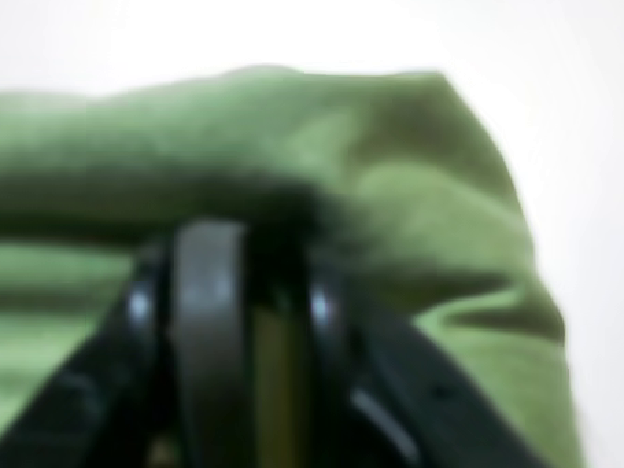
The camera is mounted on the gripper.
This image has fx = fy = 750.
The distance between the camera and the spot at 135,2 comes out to seventeen centimetres.
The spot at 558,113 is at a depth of fourteen centimetres.
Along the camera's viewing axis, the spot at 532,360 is twelve centimetres out.
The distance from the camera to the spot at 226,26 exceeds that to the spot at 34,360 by three centimetres.
